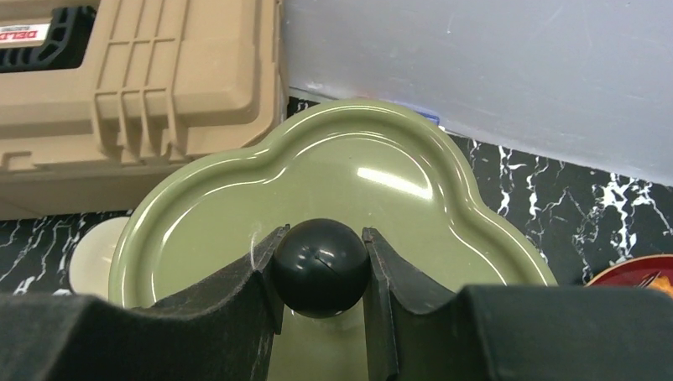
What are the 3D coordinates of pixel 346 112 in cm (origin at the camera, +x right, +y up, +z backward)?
(0.5, 4.2, -19.9)

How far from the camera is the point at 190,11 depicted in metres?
0.292

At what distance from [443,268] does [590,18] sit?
0.990 feet

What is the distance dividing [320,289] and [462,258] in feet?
0.318

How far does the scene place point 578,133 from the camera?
426 millimetres

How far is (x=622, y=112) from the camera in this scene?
38.6 centimetres

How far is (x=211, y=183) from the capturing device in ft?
0.628

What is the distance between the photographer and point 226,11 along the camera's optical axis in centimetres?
29.0

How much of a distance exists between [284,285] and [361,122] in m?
0.116

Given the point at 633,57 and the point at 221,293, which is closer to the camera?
the point at 221,293

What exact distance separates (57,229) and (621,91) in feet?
2.193

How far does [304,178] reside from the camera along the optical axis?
7.77 inches

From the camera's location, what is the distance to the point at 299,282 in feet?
0.358

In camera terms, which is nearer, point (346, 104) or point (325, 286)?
point (325, 286)

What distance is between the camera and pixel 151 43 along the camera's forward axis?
0.277 m

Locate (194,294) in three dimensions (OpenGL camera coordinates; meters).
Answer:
(-0.031, -0.023, -0.079)

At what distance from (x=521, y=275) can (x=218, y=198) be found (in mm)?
155

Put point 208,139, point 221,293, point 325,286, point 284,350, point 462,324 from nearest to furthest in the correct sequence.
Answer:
point 462,324 < point 221,293 < point 325,286 < point 284,350 < point 208,139

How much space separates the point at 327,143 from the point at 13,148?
0.256 meters

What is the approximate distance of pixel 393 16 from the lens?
393 millimetres

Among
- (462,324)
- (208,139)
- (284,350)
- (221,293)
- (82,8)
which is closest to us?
(462,324)

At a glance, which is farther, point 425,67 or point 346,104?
point 425,67

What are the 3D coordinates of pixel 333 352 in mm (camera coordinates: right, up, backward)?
(-1, -75, -168)
